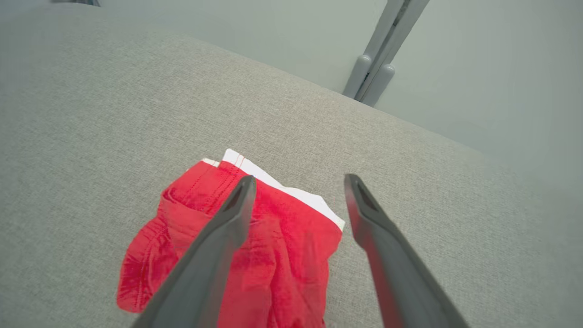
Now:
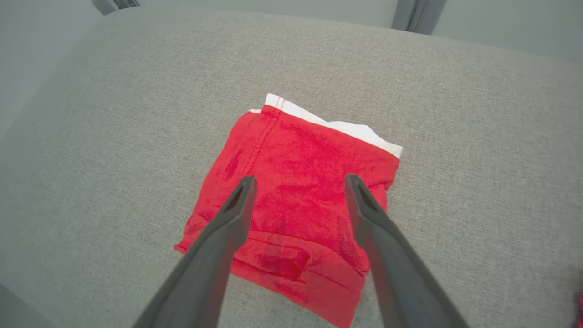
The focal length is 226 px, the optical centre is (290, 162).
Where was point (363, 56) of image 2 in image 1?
[318, 119]
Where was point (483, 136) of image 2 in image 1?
[411, 214]
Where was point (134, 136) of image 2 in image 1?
[47, 159]
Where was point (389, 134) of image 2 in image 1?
[333, 202]
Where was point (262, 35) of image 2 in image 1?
[224, 76]
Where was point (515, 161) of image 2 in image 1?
[434, 240]
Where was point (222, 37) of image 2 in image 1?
[180, 67]
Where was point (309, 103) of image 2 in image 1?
[261, 157]
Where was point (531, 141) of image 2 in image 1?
[448, 223]
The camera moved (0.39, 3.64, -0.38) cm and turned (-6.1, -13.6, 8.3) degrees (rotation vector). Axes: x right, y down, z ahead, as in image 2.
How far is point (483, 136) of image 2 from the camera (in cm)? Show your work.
Same point in image 1: (411, 214)
Lens distortion: small
Corrected for the turn = (411, 214) rotated by (6.1, 13.6, -8.3) degrees = (495, 171)
Parallax in y = 171 - 136 = 35 px
Pixels from centre = 171 - 162 = 9 px
Depth = (focal length * move down - pixels from centre * move ahead) / parallax = (226 * 3.64 - 9 * (-0.38)) / 35 = (822.64 - (-3.42)) / 35 = 826.06 / 35 = 23.6 cm
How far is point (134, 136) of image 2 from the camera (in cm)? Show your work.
Same point in image 1: (47, 159)
Lens distortion: too large to triangulate
Depth by eye ~ 28.2 cm
